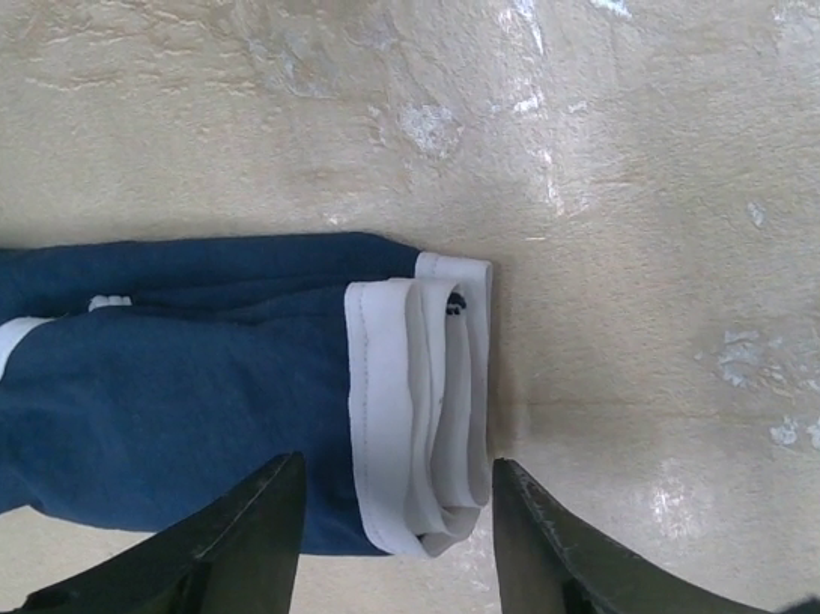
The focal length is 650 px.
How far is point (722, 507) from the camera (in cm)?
15.6
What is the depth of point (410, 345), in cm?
14.0
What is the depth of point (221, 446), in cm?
16.0
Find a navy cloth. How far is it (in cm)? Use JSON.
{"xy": [157, 392], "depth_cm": 15.9}
